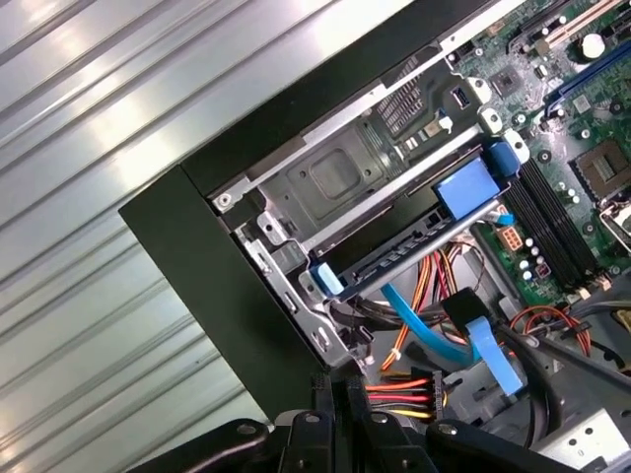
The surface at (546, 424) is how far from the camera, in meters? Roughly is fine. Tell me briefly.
From the lens, the surface at (546, 424) is about 0.24 m away.
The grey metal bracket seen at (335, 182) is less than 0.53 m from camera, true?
yes
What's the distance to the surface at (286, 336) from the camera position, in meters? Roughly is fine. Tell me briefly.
The distance from the camera to the surface at (286, 336) is 0.18 m.
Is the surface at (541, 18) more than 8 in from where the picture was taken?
yes
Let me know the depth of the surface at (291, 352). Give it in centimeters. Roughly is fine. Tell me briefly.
The range from the camera to the surface at (291, 352) is 18 cm.
